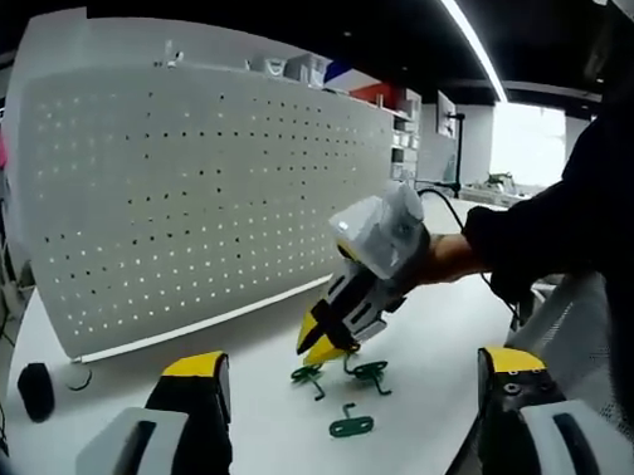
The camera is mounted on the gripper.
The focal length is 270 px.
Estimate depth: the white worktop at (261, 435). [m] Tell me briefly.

The white worktop at (261, 435) is at a depth of 0.209 m.

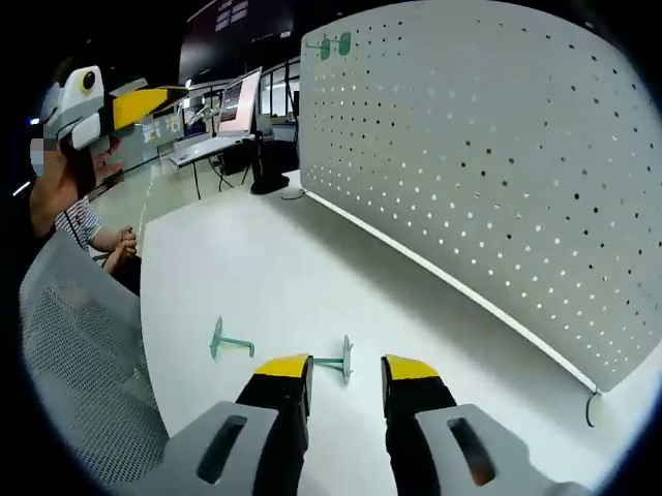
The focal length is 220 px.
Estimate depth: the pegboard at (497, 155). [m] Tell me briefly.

The pegboard at (497, 155) is at a depth of 0.159 m.

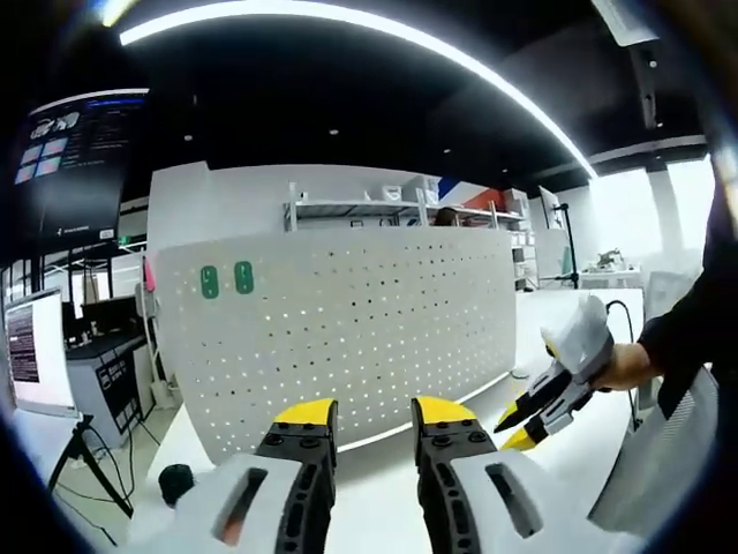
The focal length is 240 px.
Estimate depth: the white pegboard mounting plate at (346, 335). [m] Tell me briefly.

The white pegboard mounting plate at (346, 335) is at a depth of 0.359 m.

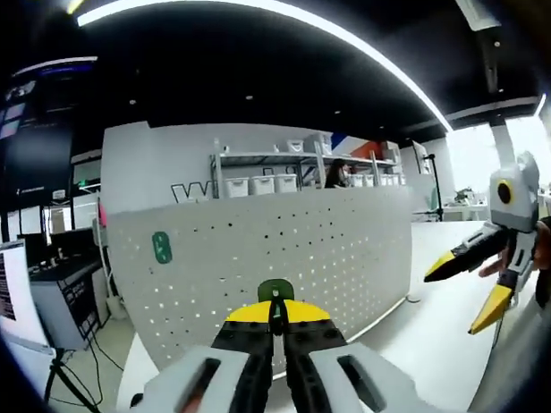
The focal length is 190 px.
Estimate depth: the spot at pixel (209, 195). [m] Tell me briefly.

The spot at pixel (209, 195) is at a depth of 2.658 m.

